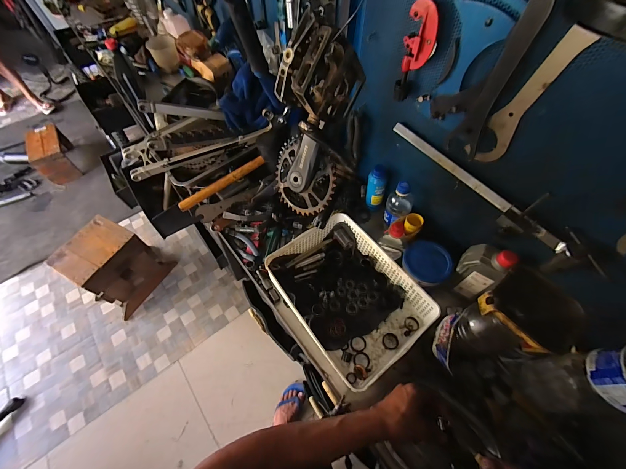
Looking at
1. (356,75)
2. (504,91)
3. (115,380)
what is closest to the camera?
(356,75)

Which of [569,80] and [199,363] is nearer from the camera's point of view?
[569,80]

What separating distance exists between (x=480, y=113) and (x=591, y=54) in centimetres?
15.5

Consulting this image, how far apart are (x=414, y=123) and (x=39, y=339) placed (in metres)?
1.995

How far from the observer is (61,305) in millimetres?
1515

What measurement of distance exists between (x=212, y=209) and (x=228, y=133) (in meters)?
0.226

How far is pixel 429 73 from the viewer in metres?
0.487

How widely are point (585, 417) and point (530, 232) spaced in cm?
38.7

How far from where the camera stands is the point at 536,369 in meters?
0.543

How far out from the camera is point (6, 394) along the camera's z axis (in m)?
1.290

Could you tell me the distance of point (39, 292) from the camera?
1.561m

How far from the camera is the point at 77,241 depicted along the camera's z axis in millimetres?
1288

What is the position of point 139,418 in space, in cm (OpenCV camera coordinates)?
(-78.6, 83.6, 124.3)

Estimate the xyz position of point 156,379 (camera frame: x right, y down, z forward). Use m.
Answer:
(-0.755, 0.704, 1.325)

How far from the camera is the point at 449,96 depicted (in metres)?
0.467

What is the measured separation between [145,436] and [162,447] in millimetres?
100

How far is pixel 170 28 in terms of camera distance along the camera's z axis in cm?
110.4

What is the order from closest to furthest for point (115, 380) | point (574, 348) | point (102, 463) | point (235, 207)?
point (574, 348) → point (235, 207) → point (102, 463) → point (115, 380)

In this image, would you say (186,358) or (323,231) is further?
(186,358)

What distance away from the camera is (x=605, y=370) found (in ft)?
1.263

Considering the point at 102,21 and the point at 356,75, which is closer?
the point at 356,75

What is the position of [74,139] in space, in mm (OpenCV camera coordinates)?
(-1900, -756, 2179)

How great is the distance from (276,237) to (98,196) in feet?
6.074
